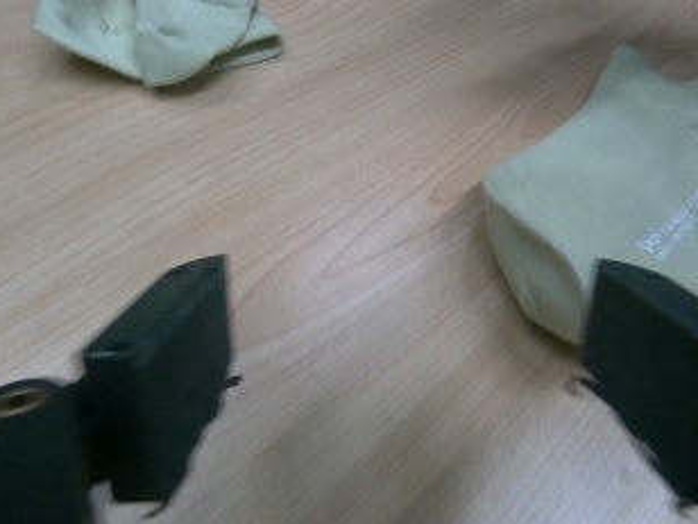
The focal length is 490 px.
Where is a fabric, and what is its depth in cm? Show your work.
Position in the image: (159, 39)
Opposite edges: (57, 43), (279, 43)
Size in the image = 279 - 57 = 222 px
True size ≈ 8.6 cm
Depth = focal length · true size / size in the image = 490 · 8.6 / 222 = 19.0 cm
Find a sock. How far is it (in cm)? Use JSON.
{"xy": [633, 189], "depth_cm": 18.7}
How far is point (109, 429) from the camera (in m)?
0.065
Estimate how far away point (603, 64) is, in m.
0.240
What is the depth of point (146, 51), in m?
0.186
